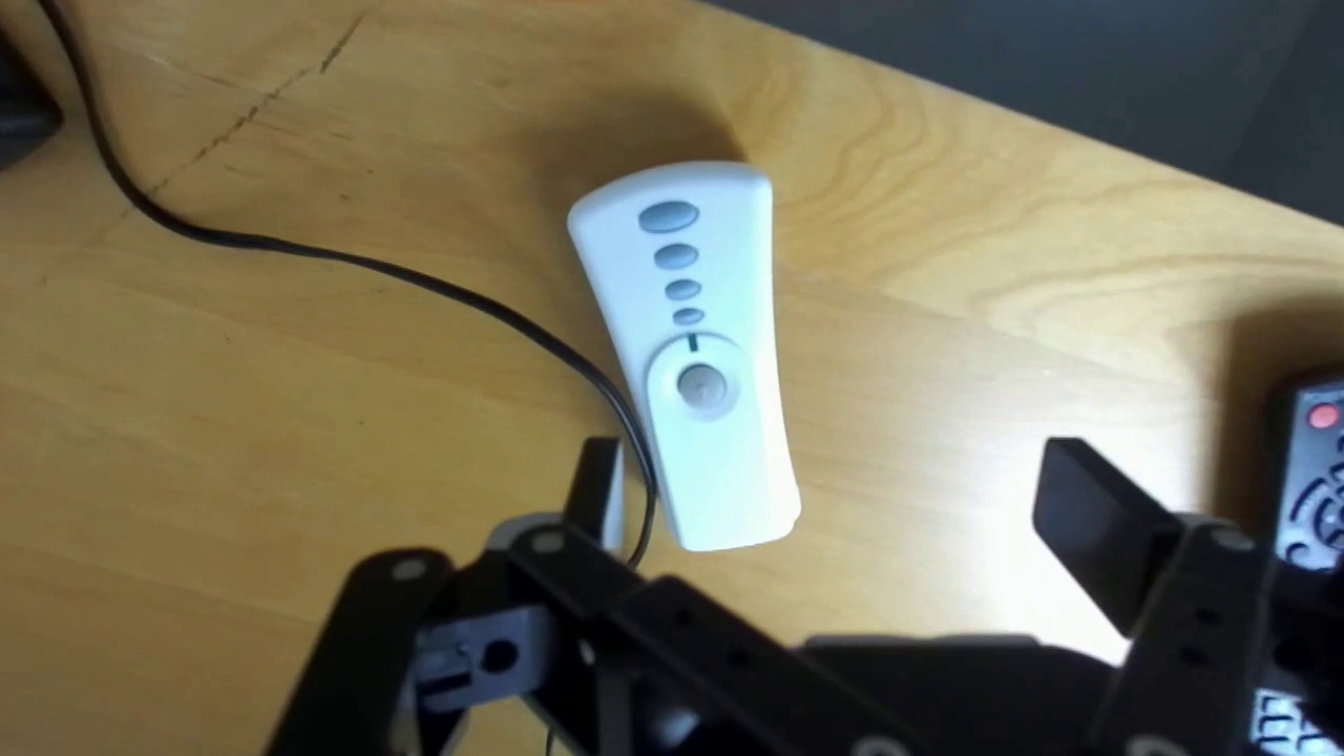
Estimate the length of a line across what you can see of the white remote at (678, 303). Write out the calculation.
Actual span: about 12.7 cm
Edges: (666, 165), (701, 550)
Apparent span = sqrt((701 - 666)^2 + (550 - 165)^2) = 387 px
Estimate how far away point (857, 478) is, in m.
0.289
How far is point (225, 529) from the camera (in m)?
0.302
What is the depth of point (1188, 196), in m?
0.246
